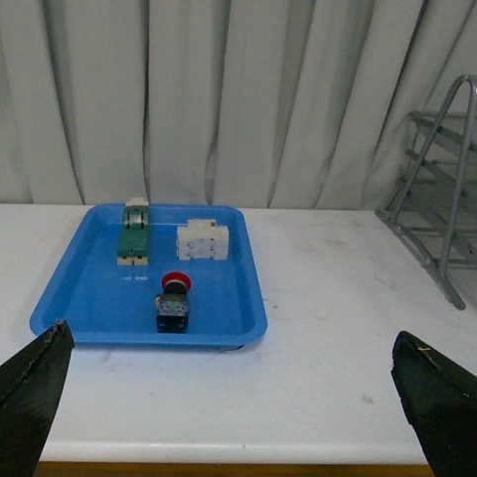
Left or right: where is the blue tray at (104, 298) relative to the jaws?
The blue tray at (104, 298)? left.
how far forward must the claw go to be level with the blue tray at (104, 298)
Estimated 33.5 cm.
